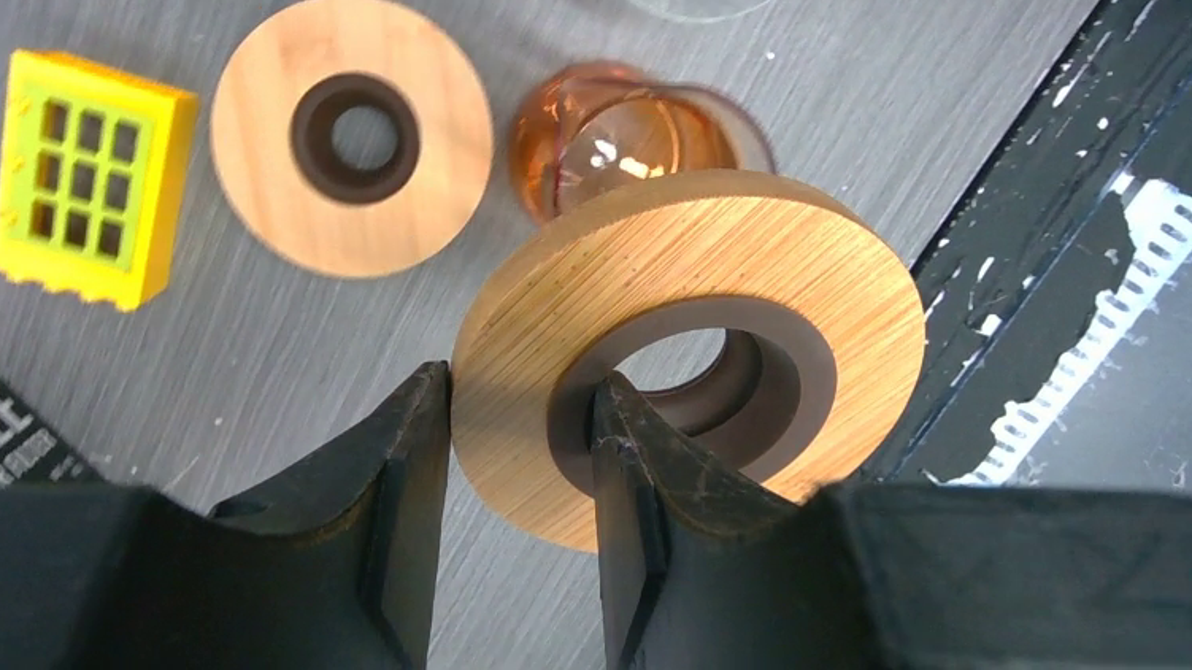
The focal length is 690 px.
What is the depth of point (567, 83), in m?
0.319
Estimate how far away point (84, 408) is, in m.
0.357
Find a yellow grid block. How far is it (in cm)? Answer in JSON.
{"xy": [96, 138], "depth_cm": 28.9}
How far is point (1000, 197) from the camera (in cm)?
35.5
